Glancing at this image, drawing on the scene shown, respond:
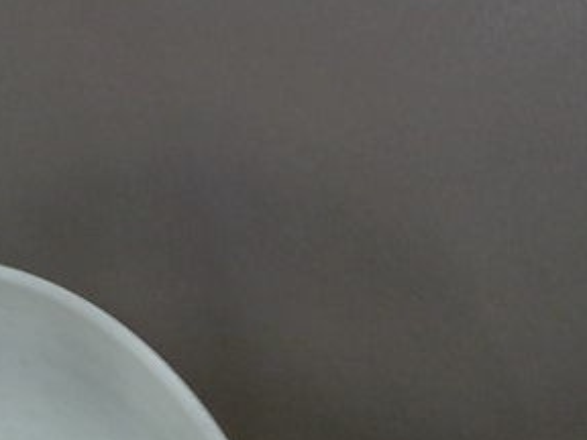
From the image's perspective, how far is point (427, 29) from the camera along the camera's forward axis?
24.1cm

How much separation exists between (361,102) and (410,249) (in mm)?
40

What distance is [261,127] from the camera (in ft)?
0.800

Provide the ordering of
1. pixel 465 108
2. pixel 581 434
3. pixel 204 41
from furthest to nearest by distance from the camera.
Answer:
1. pixel 204 41
2. pixel 465 108
3. pixel 581 434

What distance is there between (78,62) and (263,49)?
0.054 m

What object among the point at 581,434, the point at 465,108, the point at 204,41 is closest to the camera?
the point at 581,434

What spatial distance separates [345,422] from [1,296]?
8.6cm

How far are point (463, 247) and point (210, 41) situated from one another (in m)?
0.088

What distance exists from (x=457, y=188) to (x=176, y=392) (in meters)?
0.082

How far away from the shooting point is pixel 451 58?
0.237 meters

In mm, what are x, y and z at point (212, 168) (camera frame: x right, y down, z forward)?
(-21, -14, 244)

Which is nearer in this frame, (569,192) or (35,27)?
(569,192)

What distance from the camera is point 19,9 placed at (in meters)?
0.273

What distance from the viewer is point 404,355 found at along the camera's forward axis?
21.9 centimetres

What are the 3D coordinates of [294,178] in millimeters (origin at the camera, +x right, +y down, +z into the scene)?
(0, -11, 238)

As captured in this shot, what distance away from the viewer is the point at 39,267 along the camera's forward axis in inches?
9.75

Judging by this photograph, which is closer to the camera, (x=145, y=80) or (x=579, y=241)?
(x=579, y=241)

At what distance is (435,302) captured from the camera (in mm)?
221

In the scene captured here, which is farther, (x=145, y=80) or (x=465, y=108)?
(x=145, y=80)

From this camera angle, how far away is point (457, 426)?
212 millimetres

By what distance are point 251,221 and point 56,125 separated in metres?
0.065

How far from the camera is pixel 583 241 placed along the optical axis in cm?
21.7

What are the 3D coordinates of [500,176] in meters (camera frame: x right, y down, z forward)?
(0.048, -0.010, 0.226)
